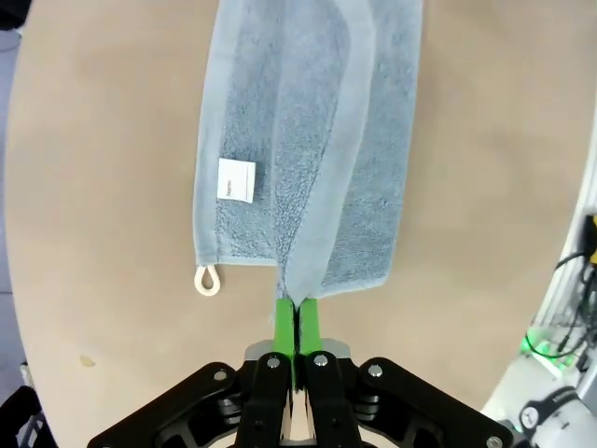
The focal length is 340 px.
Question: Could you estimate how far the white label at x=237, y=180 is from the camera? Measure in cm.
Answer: 25.7 centimeters

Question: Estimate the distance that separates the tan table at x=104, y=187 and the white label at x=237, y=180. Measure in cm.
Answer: 11.9 centimeters

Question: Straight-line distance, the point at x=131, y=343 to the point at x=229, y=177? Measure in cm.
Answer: 20.0 centimeters

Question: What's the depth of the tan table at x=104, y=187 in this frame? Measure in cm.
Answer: 25.6 centimeters

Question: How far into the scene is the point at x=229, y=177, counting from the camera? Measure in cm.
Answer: 25.6 centimeters

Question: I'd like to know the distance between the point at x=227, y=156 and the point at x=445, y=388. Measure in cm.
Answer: 34.7 centimeters

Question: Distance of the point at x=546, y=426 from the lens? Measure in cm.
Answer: 36.9 centimeters

